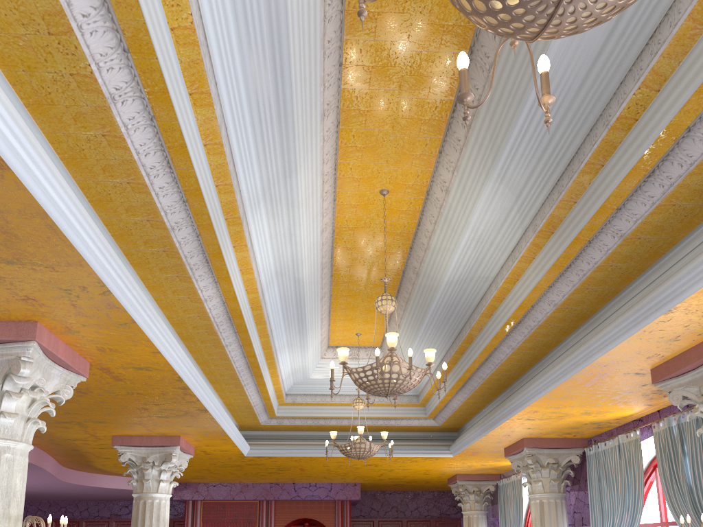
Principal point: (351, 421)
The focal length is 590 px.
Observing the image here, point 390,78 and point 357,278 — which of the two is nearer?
point 390,78

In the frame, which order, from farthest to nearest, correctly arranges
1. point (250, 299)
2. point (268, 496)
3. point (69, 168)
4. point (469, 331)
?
point (268, 496), point (469, 331), point (250, 299), point (69, 168)

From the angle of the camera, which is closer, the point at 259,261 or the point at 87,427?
the point at 259,261

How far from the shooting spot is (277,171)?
4659 mm

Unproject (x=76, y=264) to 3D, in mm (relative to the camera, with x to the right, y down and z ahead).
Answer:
(-1697, -969, 3628)

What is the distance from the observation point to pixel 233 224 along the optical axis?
4.77m

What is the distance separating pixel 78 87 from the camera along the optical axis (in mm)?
2959

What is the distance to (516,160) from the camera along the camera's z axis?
4.55 m

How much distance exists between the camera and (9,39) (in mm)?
2678

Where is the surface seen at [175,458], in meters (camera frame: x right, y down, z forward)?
(-2.76, 0.57, 9.22)

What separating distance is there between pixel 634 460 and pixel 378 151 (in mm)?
5409

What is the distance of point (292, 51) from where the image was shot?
11.7 feet

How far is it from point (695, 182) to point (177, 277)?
3.92m

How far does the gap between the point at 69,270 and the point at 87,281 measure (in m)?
0.16

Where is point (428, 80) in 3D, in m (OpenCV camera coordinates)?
(0.57, -2.55, 4.40)

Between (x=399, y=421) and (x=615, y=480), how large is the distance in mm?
4022

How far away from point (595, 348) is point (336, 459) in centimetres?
692

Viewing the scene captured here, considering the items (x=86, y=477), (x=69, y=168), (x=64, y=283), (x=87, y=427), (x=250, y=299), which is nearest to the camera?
(x=69, y=168)

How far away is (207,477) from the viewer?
14.7 m

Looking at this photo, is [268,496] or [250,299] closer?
[250,299]

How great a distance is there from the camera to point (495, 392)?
29.1 feet

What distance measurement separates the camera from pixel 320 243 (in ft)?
20.8

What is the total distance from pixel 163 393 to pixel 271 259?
2.00 meters
